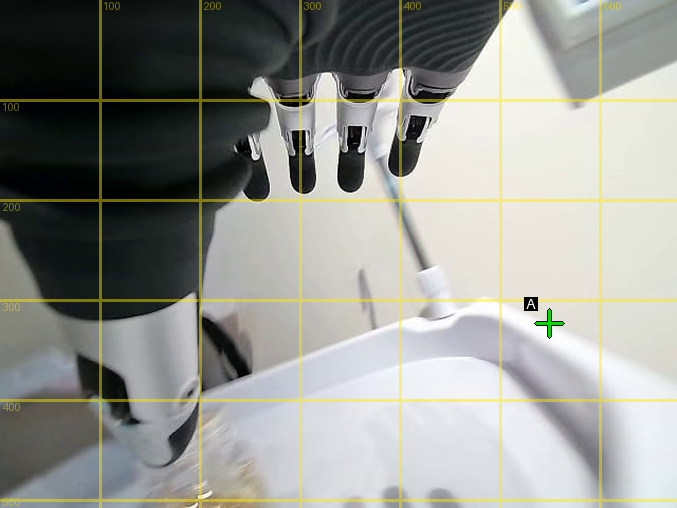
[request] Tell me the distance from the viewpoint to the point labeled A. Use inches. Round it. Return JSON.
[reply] {"answer_in": 21}
